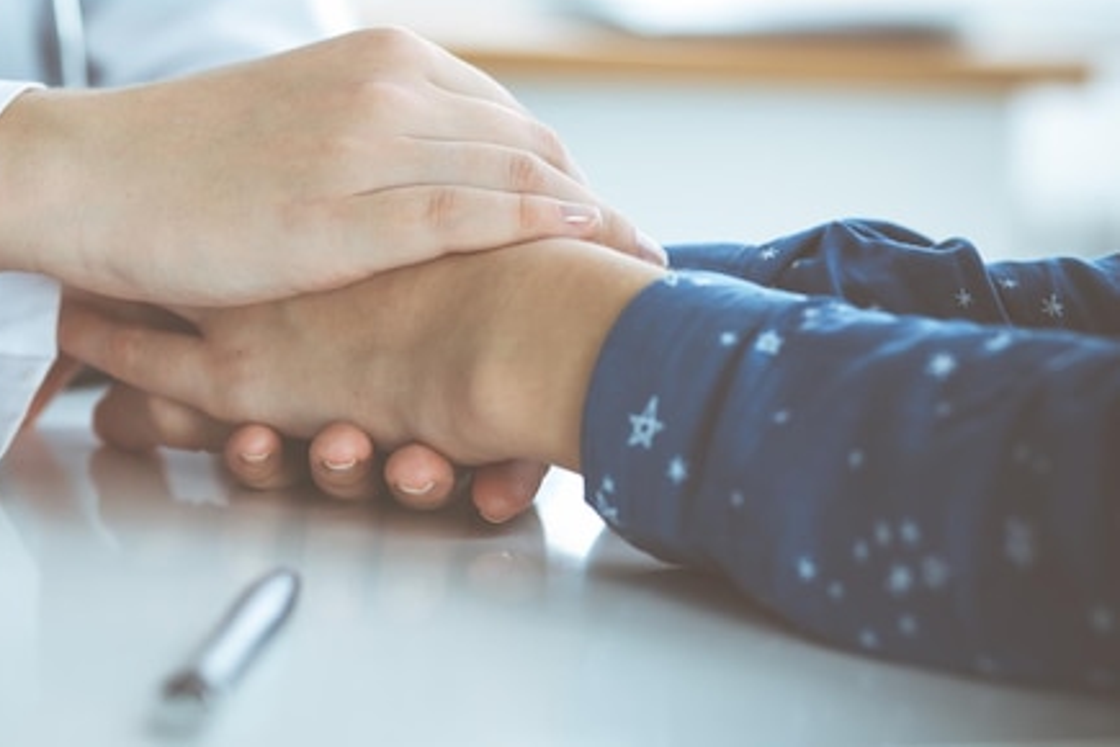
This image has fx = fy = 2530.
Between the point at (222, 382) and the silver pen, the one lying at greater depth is the point at (222, 382).
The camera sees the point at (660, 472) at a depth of 30.6 inches.
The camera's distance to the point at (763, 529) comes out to 29.7 inches.
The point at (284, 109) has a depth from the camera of 36.1 inches.
